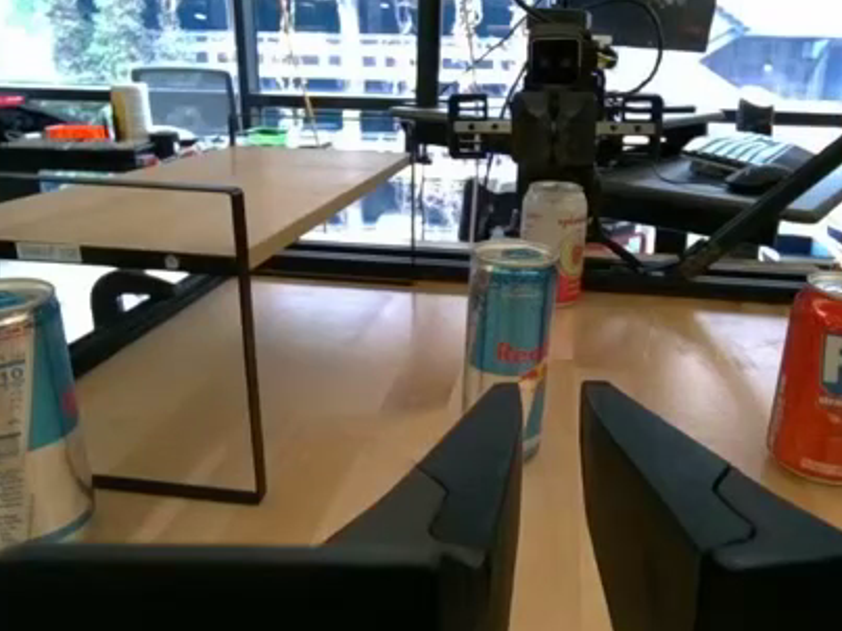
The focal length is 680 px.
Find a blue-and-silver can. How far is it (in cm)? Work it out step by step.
Location: (510, 285)
Endpoints: (467, 344), (548, 349)
Apparent size = √((548 − 467)² + (349 − 344)²) = 81 px
Actual size ≈ 4.8 cm
Distance from the camera = focal length × actual size ÷ apparent size = 680 × 4.8 ÷ 81 = 40.3 cm
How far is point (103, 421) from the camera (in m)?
0.466
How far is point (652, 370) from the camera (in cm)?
56.6
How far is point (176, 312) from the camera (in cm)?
65.8
